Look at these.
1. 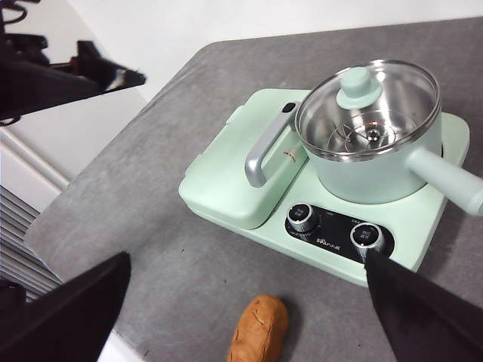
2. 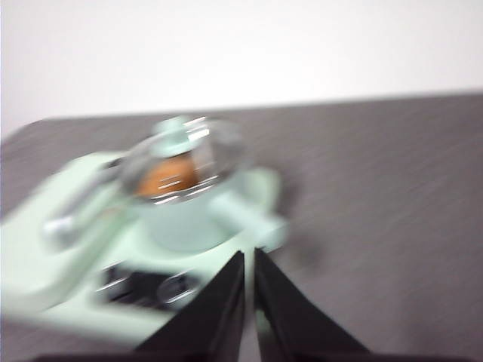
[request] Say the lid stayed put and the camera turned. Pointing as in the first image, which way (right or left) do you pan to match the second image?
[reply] right
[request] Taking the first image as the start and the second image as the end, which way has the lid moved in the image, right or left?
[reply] left
